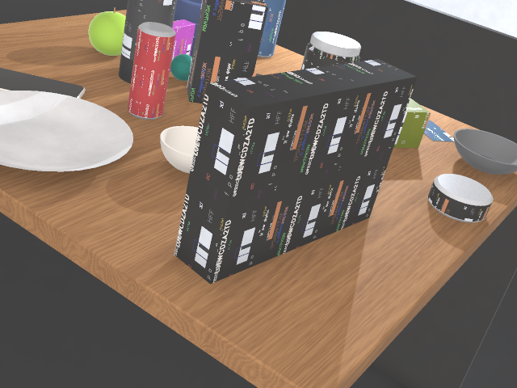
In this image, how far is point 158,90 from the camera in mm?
1016

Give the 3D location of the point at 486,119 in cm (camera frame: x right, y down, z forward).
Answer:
(48.3, -15.8, 147.9)

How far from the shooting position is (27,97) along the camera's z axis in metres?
0.969

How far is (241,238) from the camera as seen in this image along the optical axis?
2.356 ft

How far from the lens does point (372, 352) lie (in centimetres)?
68.8

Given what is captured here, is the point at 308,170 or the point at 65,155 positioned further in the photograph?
the point at 65,155

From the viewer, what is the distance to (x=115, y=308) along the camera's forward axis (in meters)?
1.813

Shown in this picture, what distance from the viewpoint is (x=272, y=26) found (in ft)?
4.552

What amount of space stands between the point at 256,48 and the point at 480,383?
121.5 centimetres

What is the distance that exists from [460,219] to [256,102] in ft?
1.457

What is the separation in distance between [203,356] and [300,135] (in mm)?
1135

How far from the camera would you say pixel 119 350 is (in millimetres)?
1683

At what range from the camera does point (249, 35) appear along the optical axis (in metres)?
1.091

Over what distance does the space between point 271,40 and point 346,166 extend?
662 millimetres

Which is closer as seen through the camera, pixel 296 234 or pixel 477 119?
pixel 296 234

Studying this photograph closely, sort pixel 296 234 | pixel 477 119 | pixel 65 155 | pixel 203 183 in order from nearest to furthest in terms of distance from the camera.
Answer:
1. pixel 203 183
2. pixel 296 234
3. pixel 65 155
4. pixel 477 119

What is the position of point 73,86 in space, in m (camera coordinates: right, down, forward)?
(-0.282, -0.163, 1.063)
